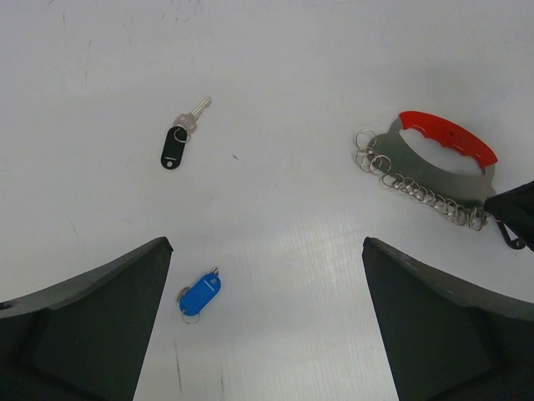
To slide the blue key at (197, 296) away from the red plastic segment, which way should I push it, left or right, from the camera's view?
left
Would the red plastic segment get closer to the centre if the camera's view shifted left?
no
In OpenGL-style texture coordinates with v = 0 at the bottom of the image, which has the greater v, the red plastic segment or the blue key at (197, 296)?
the red plastic segment
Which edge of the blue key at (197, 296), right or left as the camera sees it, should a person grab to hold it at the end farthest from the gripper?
left
